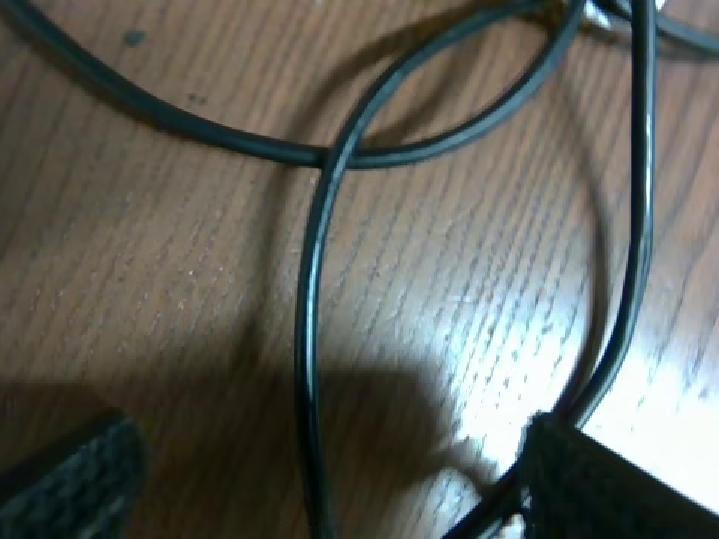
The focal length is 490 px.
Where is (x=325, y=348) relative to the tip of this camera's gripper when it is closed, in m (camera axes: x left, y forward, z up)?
(0.001, 0.015, 0.016)

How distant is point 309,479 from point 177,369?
0.121ft

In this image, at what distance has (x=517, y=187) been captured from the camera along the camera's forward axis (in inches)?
4.81

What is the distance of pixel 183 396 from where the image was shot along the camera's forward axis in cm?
10.3

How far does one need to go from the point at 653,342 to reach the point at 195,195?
0.118 metres

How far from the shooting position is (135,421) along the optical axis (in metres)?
0.099

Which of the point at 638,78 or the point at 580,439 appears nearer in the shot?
the point at 580,439

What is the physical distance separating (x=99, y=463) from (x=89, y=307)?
1.35 inches

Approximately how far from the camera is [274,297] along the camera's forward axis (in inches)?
4.28

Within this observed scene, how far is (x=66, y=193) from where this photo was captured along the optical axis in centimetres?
10.1

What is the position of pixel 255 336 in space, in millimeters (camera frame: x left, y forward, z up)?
(23, 107, -15)

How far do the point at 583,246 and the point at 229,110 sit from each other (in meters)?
0.092

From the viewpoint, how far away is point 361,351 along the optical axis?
11.1cm

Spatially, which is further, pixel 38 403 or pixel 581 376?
pixel 581 376

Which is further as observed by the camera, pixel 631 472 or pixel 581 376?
pixel 581 376

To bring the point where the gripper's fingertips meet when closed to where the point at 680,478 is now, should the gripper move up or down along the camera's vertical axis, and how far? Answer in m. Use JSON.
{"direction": "down", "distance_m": 0.019}

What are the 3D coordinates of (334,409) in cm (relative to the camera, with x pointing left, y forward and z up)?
(0.6, 10.9, -3.1)

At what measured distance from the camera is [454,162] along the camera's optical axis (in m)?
0.119

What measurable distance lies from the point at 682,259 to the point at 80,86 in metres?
0.152

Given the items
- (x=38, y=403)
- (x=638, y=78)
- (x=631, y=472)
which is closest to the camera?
(x=631, y=472)

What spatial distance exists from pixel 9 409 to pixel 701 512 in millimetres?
120

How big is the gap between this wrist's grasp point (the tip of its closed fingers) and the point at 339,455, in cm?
1.6

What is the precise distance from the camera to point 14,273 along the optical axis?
98 mm

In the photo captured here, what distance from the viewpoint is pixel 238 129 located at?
11.0 cm

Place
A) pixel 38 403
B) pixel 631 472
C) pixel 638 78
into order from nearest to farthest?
1. pixel 631 472
2. pixel 38 403
3. pixel 638 78

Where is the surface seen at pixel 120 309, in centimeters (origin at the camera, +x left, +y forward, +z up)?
(5.2, 10.2, -0.9)

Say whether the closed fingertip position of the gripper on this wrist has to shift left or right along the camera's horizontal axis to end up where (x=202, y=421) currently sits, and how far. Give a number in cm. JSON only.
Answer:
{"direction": "left", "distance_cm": 2.8}
